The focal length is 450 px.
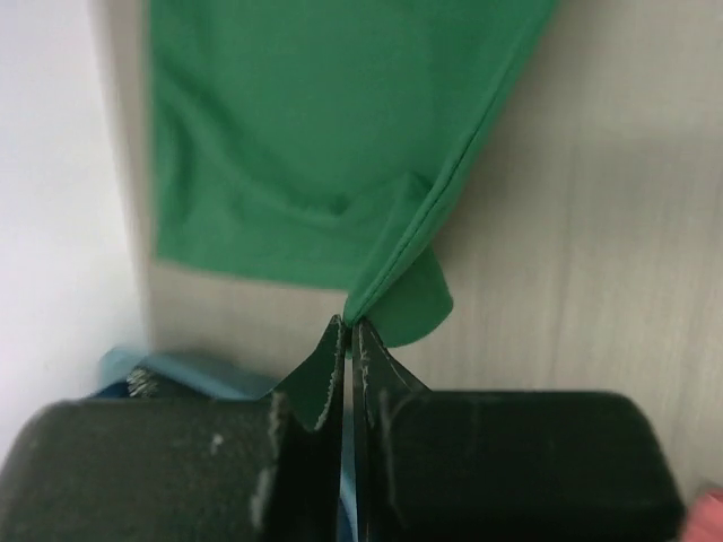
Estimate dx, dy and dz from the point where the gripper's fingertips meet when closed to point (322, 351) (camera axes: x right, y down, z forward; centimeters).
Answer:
(-0.7, 0.1, -3.8)

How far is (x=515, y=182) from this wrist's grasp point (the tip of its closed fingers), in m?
0.159

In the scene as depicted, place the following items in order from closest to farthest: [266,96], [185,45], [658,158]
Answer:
[658,158], [266,96], [185,45]

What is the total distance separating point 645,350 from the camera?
0.779 feet

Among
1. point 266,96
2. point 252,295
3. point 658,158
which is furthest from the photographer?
point 252,295

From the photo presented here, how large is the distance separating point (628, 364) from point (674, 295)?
0.046 meters

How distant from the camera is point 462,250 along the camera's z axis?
28.6cm

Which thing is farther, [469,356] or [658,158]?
[469,356]

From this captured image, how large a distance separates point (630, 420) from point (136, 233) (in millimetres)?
570

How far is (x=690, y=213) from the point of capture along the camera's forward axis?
21.2 cm

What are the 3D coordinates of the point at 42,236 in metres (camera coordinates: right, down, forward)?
(-0.324, -0.037, 0.444)

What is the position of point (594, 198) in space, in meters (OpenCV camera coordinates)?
(0.124, -0.040, 0.235)

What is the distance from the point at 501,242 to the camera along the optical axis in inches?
10.65

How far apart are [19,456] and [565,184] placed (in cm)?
25.8

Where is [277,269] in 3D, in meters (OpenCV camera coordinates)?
(-0.075, -0.004, 0.389)

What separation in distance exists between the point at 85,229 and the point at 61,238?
0.025 metres

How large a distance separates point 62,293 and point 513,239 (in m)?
0.459

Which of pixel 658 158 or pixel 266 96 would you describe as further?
pixel 266 96

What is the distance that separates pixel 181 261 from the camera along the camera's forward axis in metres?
0.462

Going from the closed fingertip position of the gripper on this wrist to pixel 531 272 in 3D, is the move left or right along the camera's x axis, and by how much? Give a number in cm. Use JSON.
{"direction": "right", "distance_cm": 10.4}

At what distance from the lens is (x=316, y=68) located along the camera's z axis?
0.997ft

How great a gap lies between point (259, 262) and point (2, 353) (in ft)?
0.909

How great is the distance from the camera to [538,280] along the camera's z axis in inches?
10.34

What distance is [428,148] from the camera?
27.8cm

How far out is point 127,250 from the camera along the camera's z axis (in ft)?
1.701

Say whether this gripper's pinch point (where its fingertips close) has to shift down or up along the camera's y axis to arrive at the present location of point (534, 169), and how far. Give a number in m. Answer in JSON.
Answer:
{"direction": "up", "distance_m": 0.077}

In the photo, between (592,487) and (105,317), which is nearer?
(592,487)
